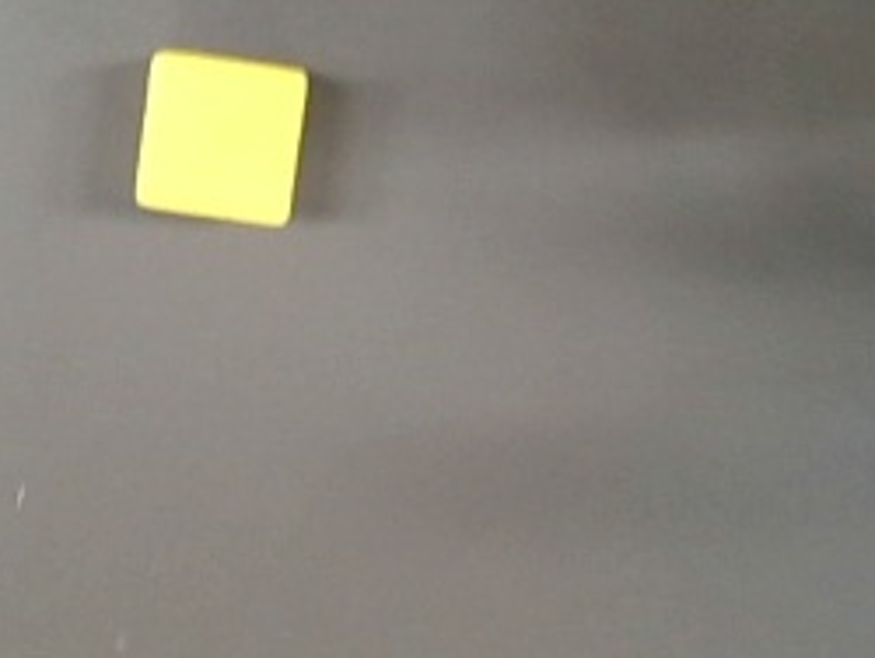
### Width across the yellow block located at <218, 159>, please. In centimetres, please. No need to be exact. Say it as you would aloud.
five centimetres

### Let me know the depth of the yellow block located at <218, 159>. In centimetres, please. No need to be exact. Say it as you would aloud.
forty-three centimetres

